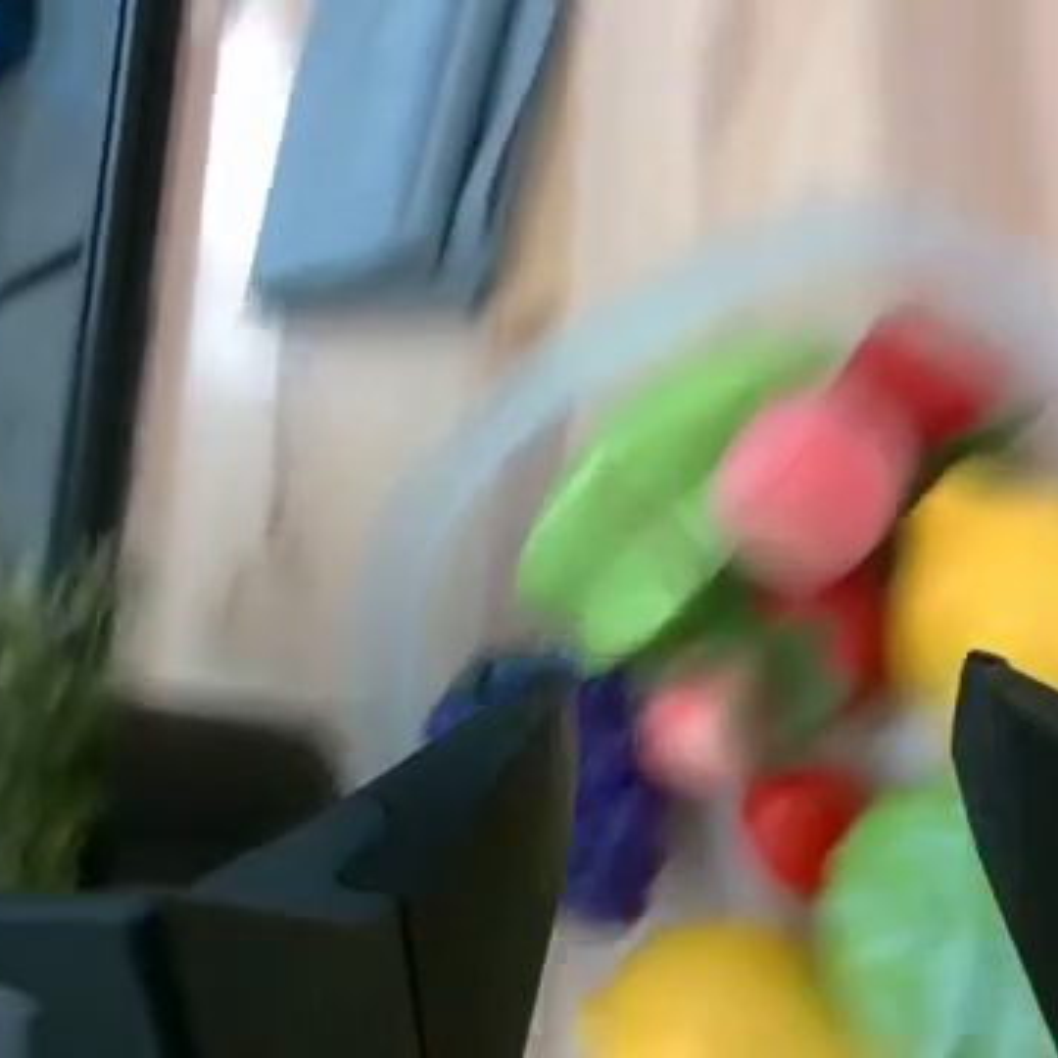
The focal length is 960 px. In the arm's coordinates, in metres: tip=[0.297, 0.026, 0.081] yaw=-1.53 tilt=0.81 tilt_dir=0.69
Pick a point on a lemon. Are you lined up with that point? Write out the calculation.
Lemon: at (1035, 583)
Where the gripper would land if lowered straight down: (985, 741)
Gap right in the image ≈ 0.023 m
Gap up in the image ≈ 0.021 m
Image right, in the arm's axes = (cos(yaw), sin(yaw)) = (cos(-1.53), sin(-1.53)) = (0.041, -0.999)
Image up, in the arm's axes = (-sin(yaw), cos(yaw)) = (0.999, 0.041)
Move = gap right * image right + gap up * image up = 0.023 * (0.041, -0.999) + 0.021 * (0.999, 0.041) = (0.022, -0.022) m
Goal = tip + move = (0.297, 0.026) + (0.022, -0.022) = (0.319, 0.004) m
Distance to move = sqrt(0.022^2 + (-0.022)^2) = 0.031 m
Lined up (within 0.02 m)? 0.031 >= 0.02, so no
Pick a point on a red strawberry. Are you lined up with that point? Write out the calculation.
Red strawberry: at (927, 365)
Where the gripper would land if lowered straight down: (985, 741)
Gap right in the image ≈ 0.007 m, ignoring height (the point only appears left of the landing spot because of the viewpoint)
Gap up in the image ≈ 0.063 m
Image right, in the arm's axes = (cos(yaw), sin(yaw)) = (cos(-1.53), sin(-1.53)) = (0.041, -0.999)
Image up, in the arm's axes = (-sin(yaw), cos(yaw)) = (0.999, 0.041)
Move = gap right * image right + gap up * image up = 0.007 * (0.041, -0.999) + 0.063 * (0.999, 0.041) = (0.063, -0.004) m
Goal = tip + move = (0.297, 0.026) + (0.063, -0.004) = (0.360, 0.022) m
Distance to move = sqrt(0.063^2 + (-0.004)^2) = 0.063 m
Lined up (within 0.02 m)? 0.063 >= 0.02, so no
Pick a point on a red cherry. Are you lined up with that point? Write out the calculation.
Red cherry: at (800, 806)
Where the gripper would land if lowered straight down: (985, 741)
Gap right in the image ≈ -0.027 m
Gap up in the image ≈ -0.012 m
Image right, in the arm's axes = (cos(yaw), sin(yaw)) = (cos(-1.53), sin(-1.53)) = (0.041, -0.999)
Image up, in the arm's axes = (-sin(yaw), cos(yaw)) = (0.999, 0.041)
Move = gap right * image right + gap up * image up = -0.027 * (0.041, -0.999) + (-0.012) * (0.999, 0.041) = (-0.013, 0.026) m
Goal = tip + move = (0.297, 0.026) + (-0.013, 0.026) = (0.284, 0.052) m
Distance to move = sqrt((-0.013)^2 + 0.026^2) = 0.029 m
Lined up (within 0.02 m)? 0.029 >= 0.02, so no
